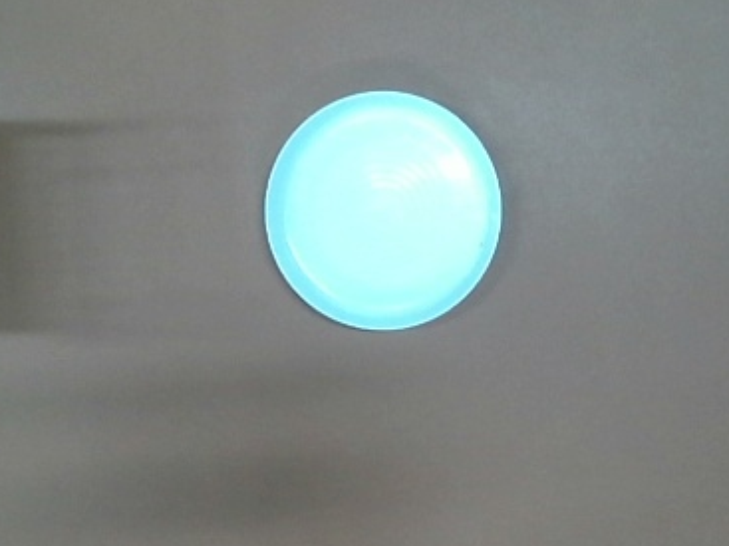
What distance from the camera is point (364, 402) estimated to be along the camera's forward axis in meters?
0.634

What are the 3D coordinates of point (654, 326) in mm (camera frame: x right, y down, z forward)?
(236, 44, 620)

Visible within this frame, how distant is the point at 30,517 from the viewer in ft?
2.133

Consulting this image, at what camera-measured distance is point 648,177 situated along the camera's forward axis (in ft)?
2.016

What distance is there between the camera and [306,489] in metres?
0.639

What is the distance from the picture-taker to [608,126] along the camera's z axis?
61.4cm

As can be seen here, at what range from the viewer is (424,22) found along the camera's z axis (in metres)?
0.616

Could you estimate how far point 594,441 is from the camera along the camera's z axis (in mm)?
627

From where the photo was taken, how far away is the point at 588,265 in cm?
62.0

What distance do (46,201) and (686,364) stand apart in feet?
1.769

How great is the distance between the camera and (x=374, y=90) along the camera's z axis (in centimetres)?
62.1

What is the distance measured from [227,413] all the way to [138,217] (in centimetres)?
17.7

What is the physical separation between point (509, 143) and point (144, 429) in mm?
382

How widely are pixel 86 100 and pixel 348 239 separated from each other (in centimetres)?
23.7

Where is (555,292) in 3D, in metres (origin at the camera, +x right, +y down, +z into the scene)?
(0.155, 0.017, 0.623)

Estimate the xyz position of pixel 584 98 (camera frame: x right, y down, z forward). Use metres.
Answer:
(0.173, -0.136, 0.613)

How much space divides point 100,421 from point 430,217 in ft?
1.064

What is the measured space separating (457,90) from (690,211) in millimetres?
209
